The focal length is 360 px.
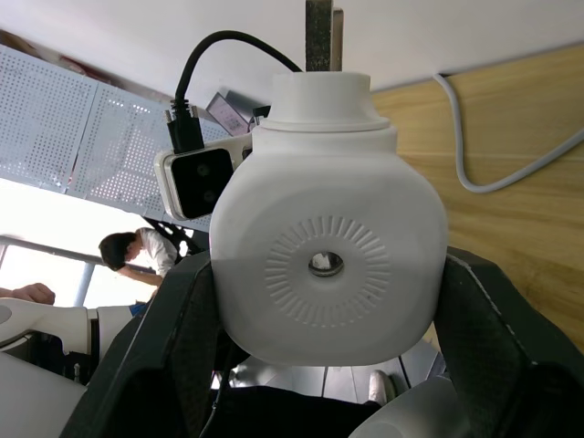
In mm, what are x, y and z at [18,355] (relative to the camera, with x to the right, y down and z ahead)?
(-188, 93, 242)

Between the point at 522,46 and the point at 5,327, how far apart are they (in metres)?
0.494

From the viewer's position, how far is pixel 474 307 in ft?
0.241

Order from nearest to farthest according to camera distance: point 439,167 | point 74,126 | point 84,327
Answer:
point 84,327, point 439,167, point 74,126

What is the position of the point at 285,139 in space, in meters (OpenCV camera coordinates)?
(-0.002, -0.018, 0.079)

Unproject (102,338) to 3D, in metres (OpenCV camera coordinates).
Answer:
(-0.152, 0.095, 0.283)

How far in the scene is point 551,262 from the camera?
10.51 inches

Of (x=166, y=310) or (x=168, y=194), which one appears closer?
(x=166, y=310)

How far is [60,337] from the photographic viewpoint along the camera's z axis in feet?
0.877

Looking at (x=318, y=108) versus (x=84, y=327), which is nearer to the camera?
(x=318, y=108)

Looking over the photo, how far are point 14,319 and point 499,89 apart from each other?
474 mm

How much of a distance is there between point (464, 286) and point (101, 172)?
144.4 centimetres

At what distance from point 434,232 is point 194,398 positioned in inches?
2.45

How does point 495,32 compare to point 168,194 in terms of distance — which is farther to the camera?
point 495,32

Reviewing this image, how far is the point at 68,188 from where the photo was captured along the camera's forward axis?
127.4 cm

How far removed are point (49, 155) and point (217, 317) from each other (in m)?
1.432

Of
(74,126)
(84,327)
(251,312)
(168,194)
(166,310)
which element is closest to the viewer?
(166,310)

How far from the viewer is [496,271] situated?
77 millimetres

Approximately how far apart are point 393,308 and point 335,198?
0.104 feet

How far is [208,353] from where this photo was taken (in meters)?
0.081

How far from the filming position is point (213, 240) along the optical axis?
0.084 meters

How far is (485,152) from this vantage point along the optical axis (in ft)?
1.151

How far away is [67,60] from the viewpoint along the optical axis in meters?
1.223
